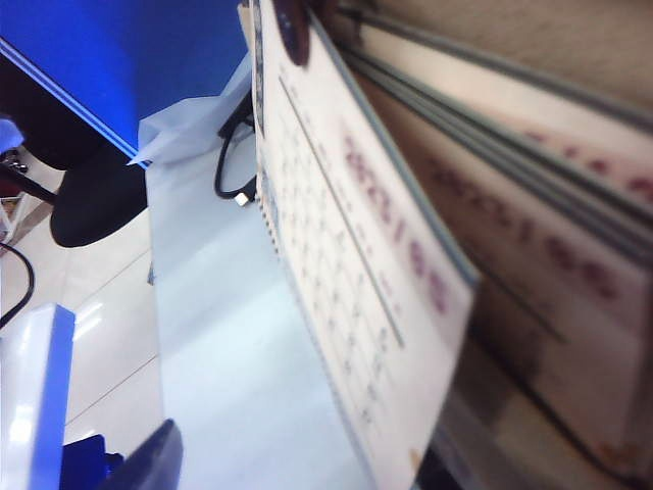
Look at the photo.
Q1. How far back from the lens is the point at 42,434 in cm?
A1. 32.0 centimetres

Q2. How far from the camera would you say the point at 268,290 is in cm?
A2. 25.7 centimetres

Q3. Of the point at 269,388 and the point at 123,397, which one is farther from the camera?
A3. the point at 123,397

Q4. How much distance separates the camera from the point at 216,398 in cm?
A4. 23.4 centimetres

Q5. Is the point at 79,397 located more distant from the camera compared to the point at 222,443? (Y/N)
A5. Y

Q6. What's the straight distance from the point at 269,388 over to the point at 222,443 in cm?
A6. 3.3 centimetres

